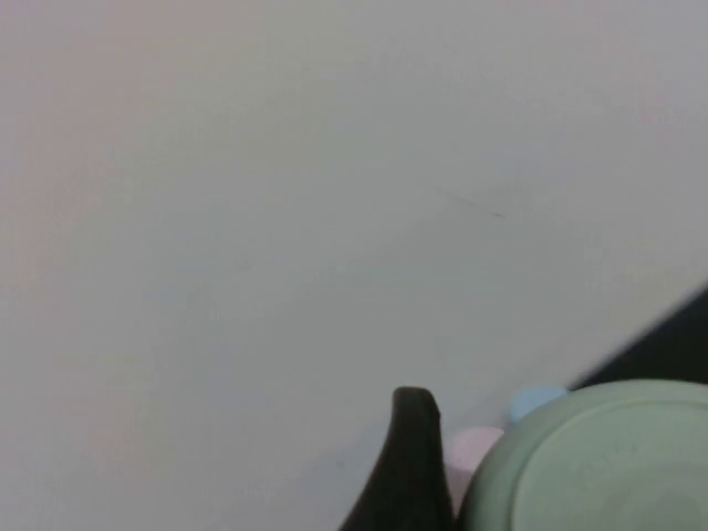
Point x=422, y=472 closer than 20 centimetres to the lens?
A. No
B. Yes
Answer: B
